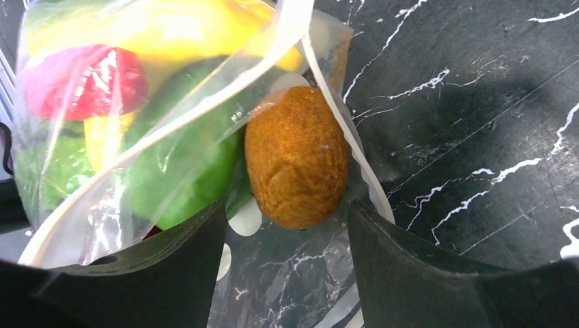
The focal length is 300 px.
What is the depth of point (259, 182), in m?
0.132
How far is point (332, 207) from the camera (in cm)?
13.3
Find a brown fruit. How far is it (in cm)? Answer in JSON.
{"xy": [296, 146], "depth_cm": 12.3}
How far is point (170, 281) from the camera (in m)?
0.079
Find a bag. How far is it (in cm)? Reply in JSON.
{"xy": [160, 70], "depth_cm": 12.5}
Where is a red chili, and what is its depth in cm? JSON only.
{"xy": [87, 82], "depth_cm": 12.2}
